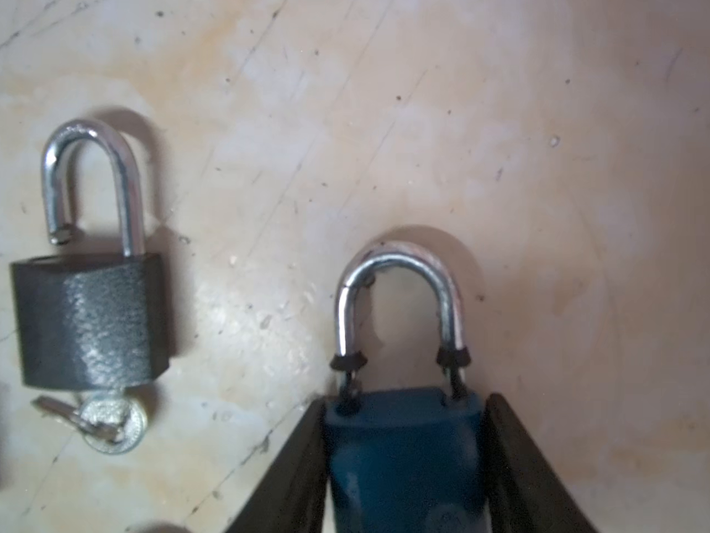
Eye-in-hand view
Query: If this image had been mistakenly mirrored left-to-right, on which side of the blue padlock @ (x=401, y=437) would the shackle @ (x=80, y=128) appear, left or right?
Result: right
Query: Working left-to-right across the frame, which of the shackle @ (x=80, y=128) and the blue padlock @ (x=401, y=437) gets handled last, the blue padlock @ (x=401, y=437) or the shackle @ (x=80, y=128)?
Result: the blue padlock
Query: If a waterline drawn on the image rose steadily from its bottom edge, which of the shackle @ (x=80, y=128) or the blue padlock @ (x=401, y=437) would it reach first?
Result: the blue padlock
